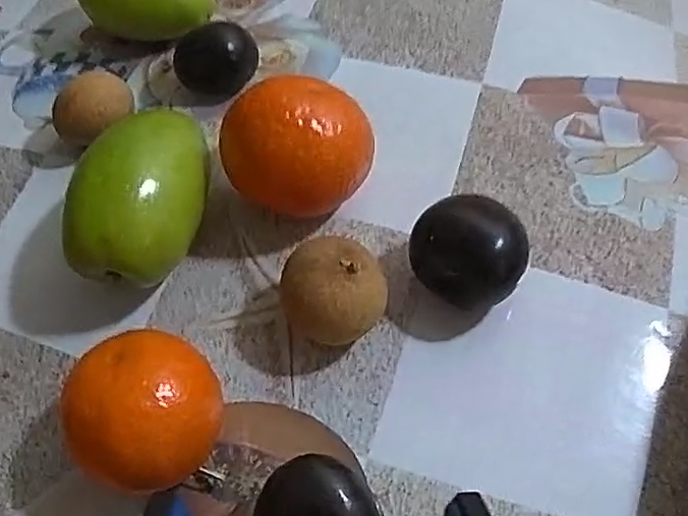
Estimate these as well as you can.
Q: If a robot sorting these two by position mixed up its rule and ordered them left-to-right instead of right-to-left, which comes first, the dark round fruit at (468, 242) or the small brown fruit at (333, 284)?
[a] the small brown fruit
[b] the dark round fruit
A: [a] the small brown fruit
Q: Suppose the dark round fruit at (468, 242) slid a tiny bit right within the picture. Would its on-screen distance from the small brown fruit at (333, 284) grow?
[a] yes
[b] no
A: [a] yes
